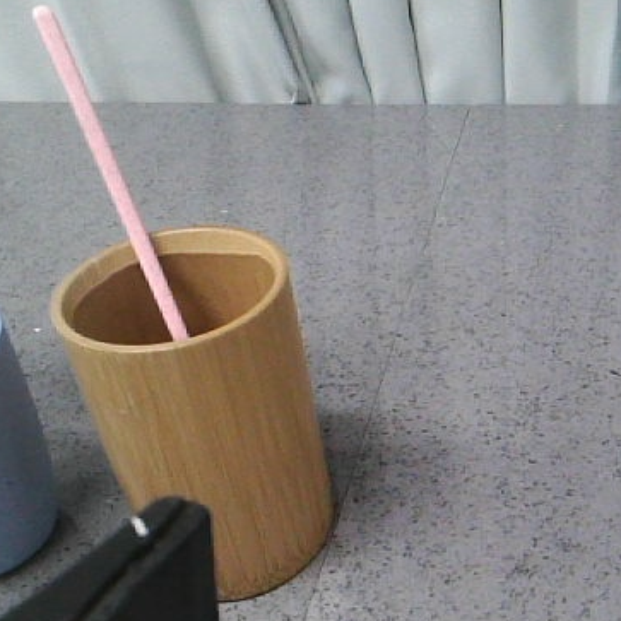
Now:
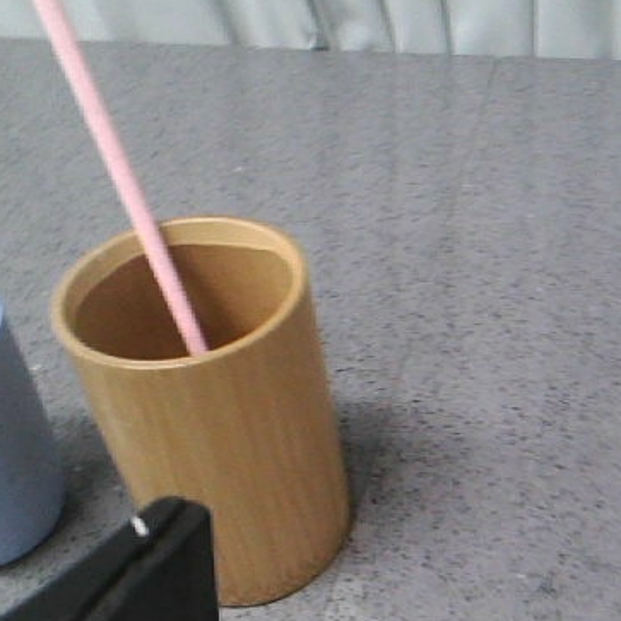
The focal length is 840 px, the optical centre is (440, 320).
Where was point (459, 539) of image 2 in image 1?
[437, 530]
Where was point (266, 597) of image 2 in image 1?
[253, 590]
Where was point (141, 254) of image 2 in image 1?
[134, 262]
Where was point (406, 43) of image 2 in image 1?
[383, 95]
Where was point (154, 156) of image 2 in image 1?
[144, 203]
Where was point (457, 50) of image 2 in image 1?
[431, 100]
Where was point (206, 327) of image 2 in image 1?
[193, 327]
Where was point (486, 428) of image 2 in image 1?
[462, 431]
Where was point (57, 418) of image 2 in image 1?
[51, 440]
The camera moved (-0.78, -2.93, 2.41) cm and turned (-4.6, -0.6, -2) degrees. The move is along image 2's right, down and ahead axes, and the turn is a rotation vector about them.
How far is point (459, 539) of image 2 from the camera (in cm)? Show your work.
In image 1: (437, 530)
Lens distortion: small
With the camera's turn undone = (437, 530) rotated by (4.6, 0.6, 2) degrees = (440, 460)
Parallax in y = 460 - 539 = -79 px
Pixels from centre = 460 - 320 = 140 px
Depth = (focal length × move down - pixels from centre × move ahead) / parallax = (840 × (-2.93) - 140 × 2.41) / (-79) = (-2461.2 - 337.4) / (-79) = -2798.6 / (-79) = 35.4 cm
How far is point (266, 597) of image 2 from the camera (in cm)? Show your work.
In image 1: (253, 590)
Lens distortion: small
With the camera's turn undone = (253, 590) rotated by (4.6, 0.6, 2) degrees = (258, 510)
Parallax in y = 510 - 597 = -87 px
Pixels from centre = 510 - 320 = 190 px
Depth = (focal length × move down - pixels from centre × move ahead) / parallax = (840 × (-2.93) - 190 × 2.41) / (-87) = (-2461.2 - 457.9) / (-87) = -2919.1 / (-87) = 33.6 cm
